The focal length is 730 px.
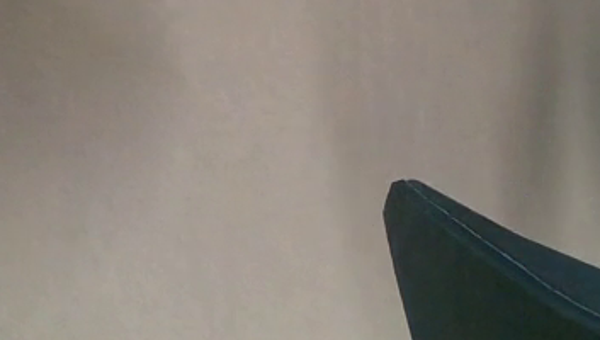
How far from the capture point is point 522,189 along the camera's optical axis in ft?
1.02

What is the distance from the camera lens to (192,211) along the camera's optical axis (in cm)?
22.7

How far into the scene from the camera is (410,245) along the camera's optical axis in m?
0.14

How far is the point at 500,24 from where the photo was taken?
0.28 m

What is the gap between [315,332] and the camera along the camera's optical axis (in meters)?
0.27

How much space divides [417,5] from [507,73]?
0.05 meters

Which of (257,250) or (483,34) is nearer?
(257,250)

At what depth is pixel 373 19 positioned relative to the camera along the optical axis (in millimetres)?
243

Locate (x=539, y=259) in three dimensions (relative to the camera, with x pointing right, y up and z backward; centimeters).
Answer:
(3.1, -1.2, -10.6)

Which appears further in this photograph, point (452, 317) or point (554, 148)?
point (554, 148)

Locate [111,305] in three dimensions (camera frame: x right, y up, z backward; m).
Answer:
(-0.058, -0.041, -0.221)

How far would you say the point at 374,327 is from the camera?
287 millimetres

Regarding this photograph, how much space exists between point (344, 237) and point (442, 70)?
0.07 meters

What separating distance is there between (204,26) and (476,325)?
128 millimetres

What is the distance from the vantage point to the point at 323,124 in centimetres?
24.5

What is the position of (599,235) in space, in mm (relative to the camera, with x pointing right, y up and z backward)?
(131, -28, -354)

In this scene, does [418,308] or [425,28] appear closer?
[418,308]

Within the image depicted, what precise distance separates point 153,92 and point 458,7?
0.12m

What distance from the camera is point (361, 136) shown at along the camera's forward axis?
0.26m

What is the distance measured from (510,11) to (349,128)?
78 millimetres

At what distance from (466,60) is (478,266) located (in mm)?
174

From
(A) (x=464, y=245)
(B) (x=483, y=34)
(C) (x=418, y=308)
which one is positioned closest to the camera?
(A) (x=464, y=245)

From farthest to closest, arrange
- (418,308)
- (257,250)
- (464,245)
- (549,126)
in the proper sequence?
(549,126), (257,250), (418,308), (464,245)
